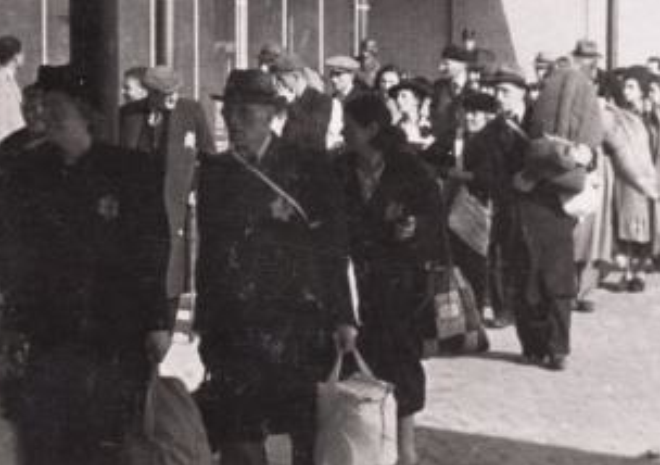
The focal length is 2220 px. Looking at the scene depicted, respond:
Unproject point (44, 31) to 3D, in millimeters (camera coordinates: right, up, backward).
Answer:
(-2602, 1832, -20439)

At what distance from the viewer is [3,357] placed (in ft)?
24.4

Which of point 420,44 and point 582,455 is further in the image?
point 420,44

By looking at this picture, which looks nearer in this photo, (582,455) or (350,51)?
(582,455)

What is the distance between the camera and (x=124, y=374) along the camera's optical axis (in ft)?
24.3

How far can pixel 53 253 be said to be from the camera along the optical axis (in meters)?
7.35

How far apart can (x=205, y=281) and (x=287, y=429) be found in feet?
2.00

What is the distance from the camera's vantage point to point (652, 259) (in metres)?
17.4

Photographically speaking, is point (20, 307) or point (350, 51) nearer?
point (20, 307)

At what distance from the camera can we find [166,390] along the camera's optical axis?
7468 millimetres

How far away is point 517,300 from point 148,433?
530cm

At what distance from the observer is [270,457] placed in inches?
380

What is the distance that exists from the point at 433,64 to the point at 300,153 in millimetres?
22865

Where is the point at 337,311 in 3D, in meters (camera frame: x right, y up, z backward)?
(0.03, -0.28, -7.83)

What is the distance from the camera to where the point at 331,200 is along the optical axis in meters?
7.75

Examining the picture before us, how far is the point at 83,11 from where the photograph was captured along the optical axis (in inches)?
329

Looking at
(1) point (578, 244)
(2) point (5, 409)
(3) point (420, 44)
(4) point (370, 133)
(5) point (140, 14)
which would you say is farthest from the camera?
(3) point (420, 44)

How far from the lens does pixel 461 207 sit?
12.1m

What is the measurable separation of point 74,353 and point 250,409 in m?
0.71

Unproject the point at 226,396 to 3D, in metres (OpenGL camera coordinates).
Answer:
(-0.36, -0.57, -7.74)

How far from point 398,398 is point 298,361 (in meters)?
1.18

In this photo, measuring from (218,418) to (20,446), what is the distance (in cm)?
75

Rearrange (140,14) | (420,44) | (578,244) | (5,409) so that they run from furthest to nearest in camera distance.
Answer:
(420,44) > (140,14) > (578,244) > (5,409)
